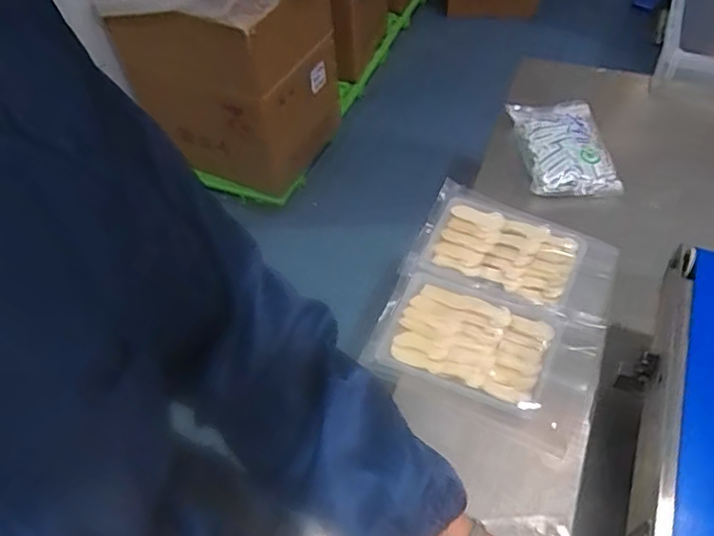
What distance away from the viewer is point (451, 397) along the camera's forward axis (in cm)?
70.4

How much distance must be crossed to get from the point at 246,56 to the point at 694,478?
157.6cm

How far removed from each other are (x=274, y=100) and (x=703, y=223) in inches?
49.87

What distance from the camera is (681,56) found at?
114.4cm

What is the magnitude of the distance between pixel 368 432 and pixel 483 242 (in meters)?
0.508

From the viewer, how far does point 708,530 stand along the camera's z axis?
68.0cm

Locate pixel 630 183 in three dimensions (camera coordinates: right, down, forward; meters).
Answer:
(0.448, -0.137, 0.936)

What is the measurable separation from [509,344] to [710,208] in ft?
1.551

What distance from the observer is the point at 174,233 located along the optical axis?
1.077 ft

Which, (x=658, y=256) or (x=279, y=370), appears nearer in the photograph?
(x=279, y=370)

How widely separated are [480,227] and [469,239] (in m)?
0.027

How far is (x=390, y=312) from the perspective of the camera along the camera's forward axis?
780mm

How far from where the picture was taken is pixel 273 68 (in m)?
1.774

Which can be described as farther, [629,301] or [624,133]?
[624,133]

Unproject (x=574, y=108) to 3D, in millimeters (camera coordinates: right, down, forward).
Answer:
(390, -285, 1026)

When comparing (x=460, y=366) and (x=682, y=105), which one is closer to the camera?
(x=460, y=366)

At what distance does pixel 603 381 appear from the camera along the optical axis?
75.2 cm

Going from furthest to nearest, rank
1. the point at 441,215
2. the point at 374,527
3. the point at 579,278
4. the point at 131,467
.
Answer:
the point at 441,215 → the point at 579,278 → the point at 374,527 → the point at 131,467

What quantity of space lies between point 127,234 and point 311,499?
0.208m

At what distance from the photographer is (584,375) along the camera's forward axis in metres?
0.707

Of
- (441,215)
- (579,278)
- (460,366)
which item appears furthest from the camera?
(441,215)

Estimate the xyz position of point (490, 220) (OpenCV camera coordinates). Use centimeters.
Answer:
(20.0, -7.0, 85.9)

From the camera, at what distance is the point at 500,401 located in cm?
69.2
